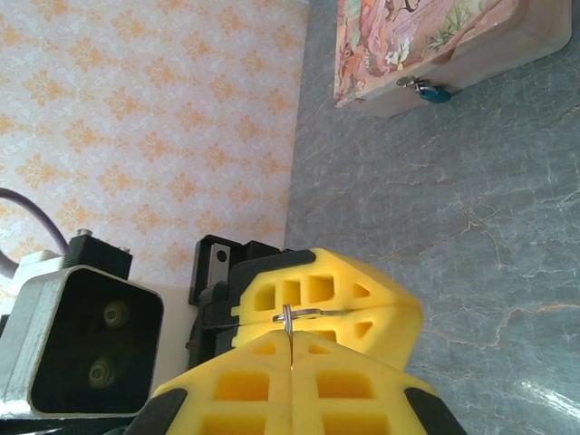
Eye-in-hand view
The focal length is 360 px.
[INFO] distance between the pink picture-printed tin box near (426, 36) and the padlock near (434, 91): 6.4 cm
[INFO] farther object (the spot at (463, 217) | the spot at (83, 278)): the spot at (463, 217)
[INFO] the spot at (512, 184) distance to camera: 34.3 cm
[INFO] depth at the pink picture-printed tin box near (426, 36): 34.2 cm
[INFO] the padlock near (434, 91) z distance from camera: 38.7 cm
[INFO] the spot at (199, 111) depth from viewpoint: 72.2 cm
